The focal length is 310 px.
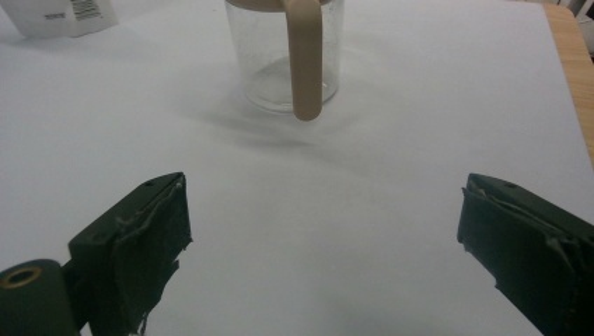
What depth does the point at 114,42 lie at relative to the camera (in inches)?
12.47

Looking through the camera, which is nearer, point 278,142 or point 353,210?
point 353,210

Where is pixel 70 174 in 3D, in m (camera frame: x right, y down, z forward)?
(-0.147, 0.004, 0.197)

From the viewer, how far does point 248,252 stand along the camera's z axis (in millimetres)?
158

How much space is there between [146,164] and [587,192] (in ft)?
0.884

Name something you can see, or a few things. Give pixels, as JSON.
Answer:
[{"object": "clear jug", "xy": [292, 53]}]

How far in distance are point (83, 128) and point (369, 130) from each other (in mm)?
212

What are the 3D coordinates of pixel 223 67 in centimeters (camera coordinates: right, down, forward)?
(-6.6, -9.1, 27.7)

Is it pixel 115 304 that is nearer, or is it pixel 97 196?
pixel 115 304

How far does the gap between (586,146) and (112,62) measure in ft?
1.274

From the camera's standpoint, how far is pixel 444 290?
145 millimetres

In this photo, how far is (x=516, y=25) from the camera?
12.39 inches

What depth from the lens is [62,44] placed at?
0.318 meters

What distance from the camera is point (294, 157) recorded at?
201 millimetres

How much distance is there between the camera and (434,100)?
236 mm

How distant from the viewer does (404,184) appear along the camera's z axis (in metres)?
0.184

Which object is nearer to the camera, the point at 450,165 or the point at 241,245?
the point at 241,245

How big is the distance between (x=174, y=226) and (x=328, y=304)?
0.091 m
